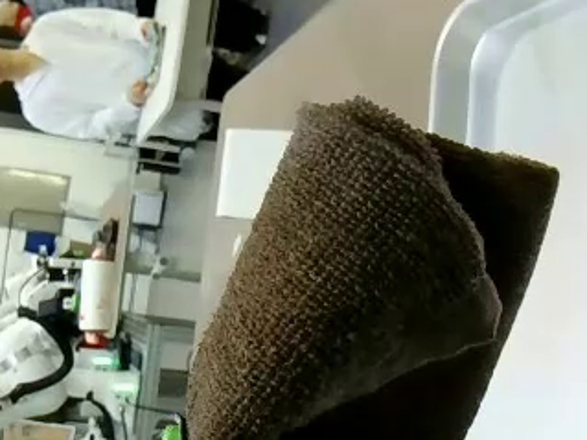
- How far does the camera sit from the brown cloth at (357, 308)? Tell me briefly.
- Its depth is about 112 mm.
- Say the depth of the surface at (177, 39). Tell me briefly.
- Roughly 1919 mm.
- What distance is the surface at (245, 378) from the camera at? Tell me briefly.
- Estimated at 114 mm.
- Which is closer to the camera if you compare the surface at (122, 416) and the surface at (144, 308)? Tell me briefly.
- That would be the surface at (122, 416).
